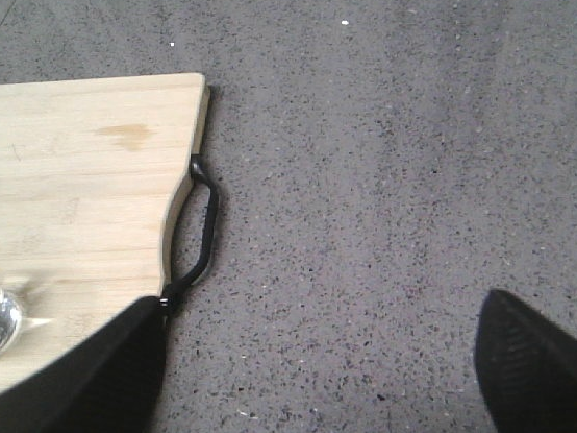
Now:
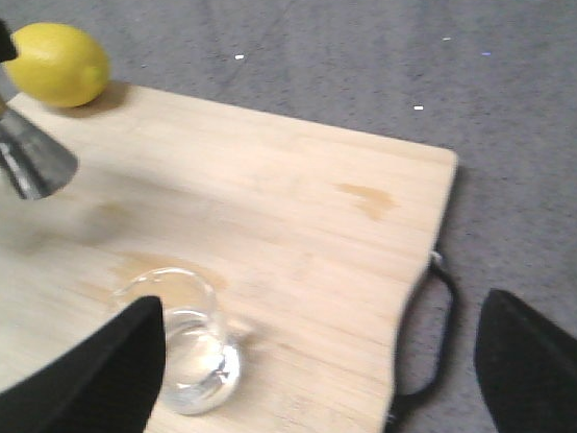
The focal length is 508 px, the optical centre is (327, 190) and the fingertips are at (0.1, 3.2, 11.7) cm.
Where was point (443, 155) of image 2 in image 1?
[192, 79]
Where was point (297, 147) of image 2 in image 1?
[51, 108]
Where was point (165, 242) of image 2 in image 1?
out of view
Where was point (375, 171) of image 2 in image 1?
[131, 109]
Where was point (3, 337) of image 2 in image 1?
out of view
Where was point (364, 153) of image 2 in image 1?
[118, 96]
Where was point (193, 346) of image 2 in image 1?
out of view
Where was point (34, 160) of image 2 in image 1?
out of view
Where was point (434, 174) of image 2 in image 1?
[185, 97]
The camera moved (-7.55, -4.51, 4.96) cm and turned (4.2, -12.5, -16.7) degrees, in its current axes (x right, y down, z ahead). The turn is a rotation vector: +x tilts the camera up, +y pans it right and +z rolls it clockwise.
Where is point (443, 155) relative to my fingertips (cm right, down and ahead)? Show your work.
Match in image 1: (192, 79)
Lens distortion: small
With the camera's turn undone = (192, 79) rotated by (-4.2, 12.5, 16.7) degrees = (336, 103)
Parallax in x = 336 - 443 = -107 px
Pixels from centre = 336 - 327 = 9 px
Depth = (focal length * move right - pixels from centre * move ahead) / parallax = (508 * (-7.55) - 9 * 4.96) / (-107) = (-3835.4 - 44.64) / (-107) = -3880.04 / (-107) = 36.3 cm
Right of the camera = (x - centre x) * depth / focal length = (443 - 327) * 36.3 / 508 = 8.3 cm
Down from the camera = (y - centre y) * depth / focal length = (155 - 190) * 36.3 / 508 = -2.5 cm
From the fingertips = (right, down, depth) - fingertips = (8.3, -2.5, 36.3) - (0.1, 3.2, 11.7) = (8.2, -5.7, 24.6) cm
Would the fingertips close on that exact spot? no
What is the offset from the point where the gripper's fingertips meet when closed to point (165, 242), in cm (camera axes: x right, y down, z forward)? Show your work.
Match in image 1: out of view, so can't triangulate
Estimated depth ~ 32.7 cm
Right of the camera = (x - centre x) * depth / focal length = (165 - 327) * 32.7 / 508 = -10.4 cm
Down from the camera = (y - centre y) * depth / focal length = (242 - 190) * 32.7 / 508 = 3.3 cm
From the fingertips = (right, down, depth) - fingertips = (-10.4, 3.3, 32.7) - (0.1, 3.2, 11.7) = (-10.5, 0.1, 21.0) cm
Would the fingertips close on that exact spot? no
